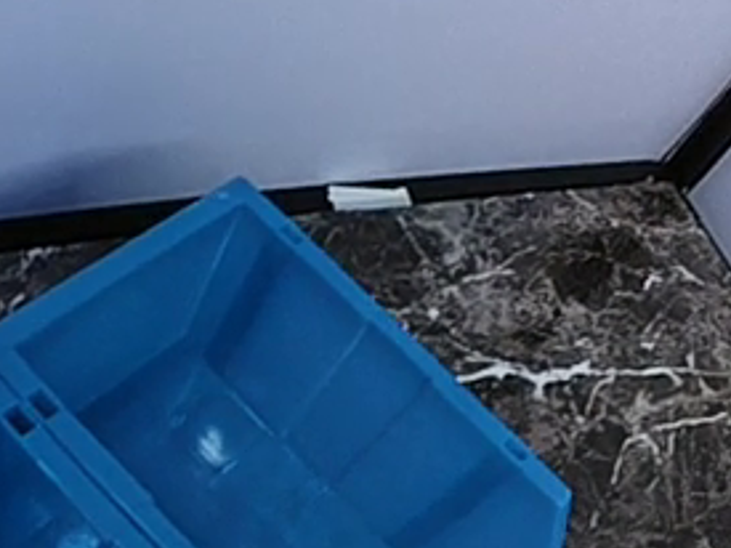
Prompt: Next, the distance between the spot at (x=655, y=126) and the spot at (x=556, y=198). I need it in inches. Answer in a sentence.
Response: The actual distance between the spot at (x=655, y=126) and the spot at (x=556, y=198) is close to 6.4 inches.

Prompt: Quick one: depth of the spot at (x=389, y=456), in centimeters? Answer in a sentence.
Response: The estimated depth of the spot at (x=389, y=456) from the camera is 42.0 centimeters.

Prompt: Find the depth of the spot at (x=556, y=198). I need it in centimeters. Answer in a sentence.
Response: The distance from the camera to the spot at (x=556, y=198) is 69.9 centimeters.

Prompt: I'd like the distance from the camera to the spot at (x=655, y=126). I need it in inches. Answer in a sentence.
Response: The spot at (x=655, y=126) sits 31.1 inches from the camera.

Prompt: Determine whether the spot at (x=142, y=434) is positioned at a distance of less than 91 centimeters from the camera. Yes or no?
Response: yes

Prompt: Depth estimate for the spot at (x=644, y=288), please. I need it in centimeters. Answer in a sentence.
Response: The camera is separated from the spot at (x=644, y=288) by 67.9 centimeters.

